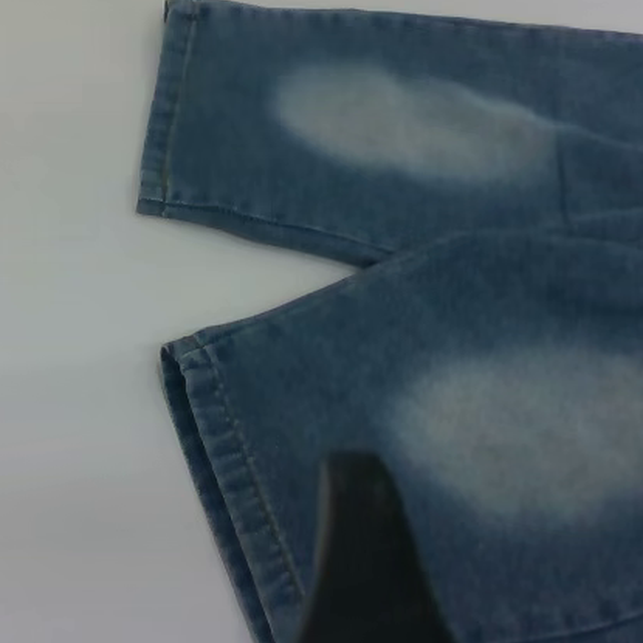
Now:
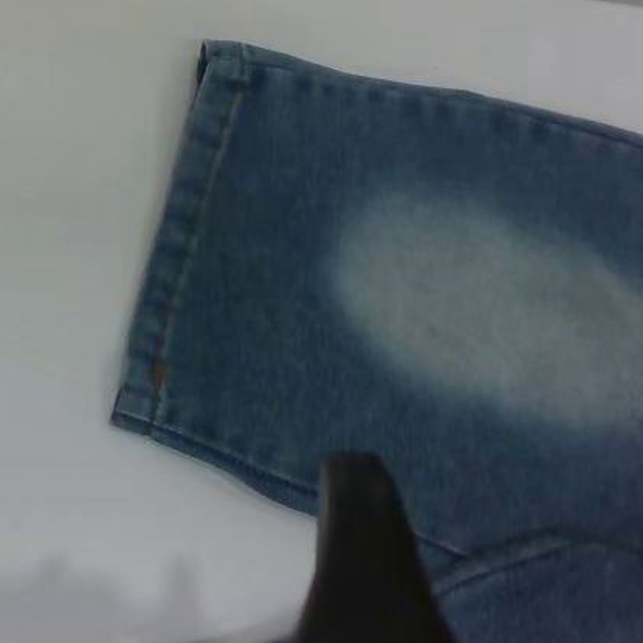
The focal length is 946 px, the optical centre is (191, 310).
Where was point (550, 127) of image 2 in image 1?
[415, 21]
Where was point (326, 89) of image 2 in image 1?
[252, 12]
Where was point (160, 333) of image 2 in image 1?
[162, 157]
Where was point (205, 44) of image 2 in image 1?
[166, 0]
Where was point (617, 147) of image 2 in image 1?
[467, 29]
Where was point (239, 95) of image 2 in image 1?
[194, 22]
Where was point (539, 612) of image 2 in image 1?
[457, 276]
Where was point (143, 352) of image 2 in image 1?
[152, 167]
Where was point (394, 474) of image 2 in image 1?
[339, 213]
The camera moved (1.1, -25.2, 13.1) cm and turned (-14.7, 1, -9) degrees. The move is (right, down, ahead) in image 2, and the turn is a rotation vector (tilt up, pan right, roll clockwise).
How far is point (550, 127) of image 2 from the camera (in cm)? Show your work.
Same point in image 1: (415, 21)
Lens distortion: small
Without the rotation = (415, 21) rotated by (14.7, -1, 9) degrees = (490, -226)
Parallax in y = -226 − 127 = -353 px
Pixels from centre = -226 − 310 = -536 px
Depth = (focal length × move down − pixels from centre × move ahead) ÷ parallax = (946 × (-25.2) − (-536) × 13.1) ÷ (-353) = (-23839.2 − (-7021.6)) ÷ (-353) = -16817.6 ÷ (-353) = 47.6 cm
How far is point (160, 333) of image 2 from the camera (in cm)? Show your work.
Same point in image 1: (162, 157)
Lens distortion: small
Without the rotation = (162, 157) rotated by (14.7, -1, 9) degrees = (189, -112)
Parallax in y = -112 − 333 = -445 px
Pixels from centre = -112 − 310 = -422 px
Depth = (focal length × move down − pixels from centre × move ahead) ÷ parallax = (946 × (-25.2) − (-422) × 13.1) ÷ (-445) = (-23839.2 − (-5528.2)) ÷ (-445) = -18311 ÷ (-445) = 41.1 cm
